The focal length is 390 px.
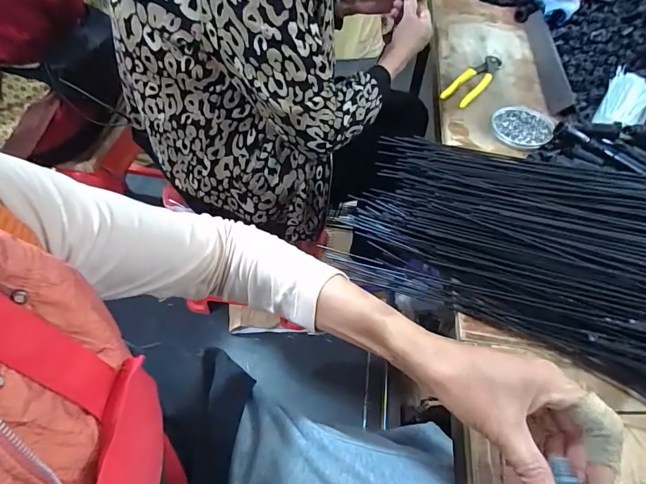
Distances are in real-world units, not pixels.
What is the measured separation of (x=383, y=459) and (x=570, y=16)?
2.787ft

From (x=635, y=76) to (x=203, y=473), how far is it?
820mm

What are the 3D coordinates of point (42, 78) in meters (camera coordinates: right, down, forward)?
(-0.530, -0.309, 0.738)

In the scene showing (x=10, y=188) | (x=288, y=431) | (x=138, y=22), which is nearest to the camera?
(x=10, y=188)

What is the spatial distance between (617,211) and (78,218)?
523 millimetres

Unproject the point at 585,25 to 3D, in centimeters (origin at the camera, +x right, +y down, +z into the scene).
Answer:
(49.4, -40.6, 73.3)

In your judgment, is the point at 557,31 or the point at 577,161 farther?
the point at 557,31

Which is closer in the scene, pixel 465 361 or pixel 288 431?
pixel 465 361

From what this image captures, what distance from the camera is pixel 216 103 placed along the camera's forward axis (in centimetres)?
62.3

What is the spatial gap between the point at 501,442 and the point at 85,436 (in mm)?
258

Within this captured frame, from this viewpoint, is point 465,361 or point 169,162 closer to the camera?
point 465,361

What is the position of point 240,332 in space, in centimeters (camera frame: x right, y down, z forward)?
(-24.3, 26.8, 115.3)

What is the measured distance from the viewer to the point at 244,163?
0.68m

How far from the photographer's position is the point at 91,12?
33.11 inches

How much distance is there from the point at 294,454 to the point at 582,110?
25.12 inches

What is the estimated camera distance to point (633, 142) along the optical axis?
1.773 feet

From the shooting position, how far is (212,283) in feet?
1.32

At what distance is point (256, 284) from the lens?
1.250 ft

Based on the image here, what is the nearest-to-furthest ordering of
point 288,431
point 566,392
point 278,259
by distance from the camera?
point 566,392 < point 278,259 < point 288,431

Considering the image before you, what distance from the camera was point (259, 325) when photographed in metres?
1.16

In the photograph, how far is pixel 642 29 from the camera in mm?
662

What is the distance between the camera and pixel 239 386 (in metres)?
0.48

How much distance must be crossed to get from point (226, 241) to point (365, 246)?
17.0 cm
